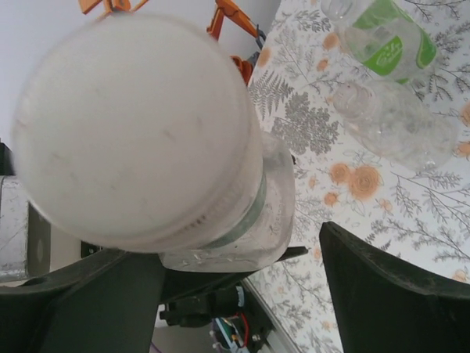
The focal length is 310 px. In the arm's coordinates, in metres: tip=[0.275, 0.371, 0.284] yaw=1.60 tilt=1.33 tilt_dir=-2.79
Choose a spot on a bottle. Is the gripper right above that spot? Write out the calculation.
Bottle: pixel (385, 117)
Going straight down, the gripper lands at: (460, 255)
Offset right in the image ≈ 0.006 m (as if seen from straight overhead; perspective puts the point's pixel left of the landing spot)
Offset up in the image ≈ 0.107 m
Image right, in the arm's axes = (cos(yaw), sin(yaw)) = (cos(1.60), sin(1.60)) = (-0.029, 1.000)
Image up, in the arm's axes = (-sin(yaw), cos(yaw)) = (-1.000, -0.029)
Move = offset right × image right + offset up × image up = 0.006 × (-0.029, 1.000) + 0.107 × (-1.000, -0.029) = (-0.107, 0.003) m
Target = tip + move = (0.275, 0.371) + (-0.107, 0.003) = (0.168, 0.374) m
Length of the move = √((-0.107)² + 0.003²) = 0.107 m
Lined up (within 0.02 m)? 0.107 ≥ 0.02, so no
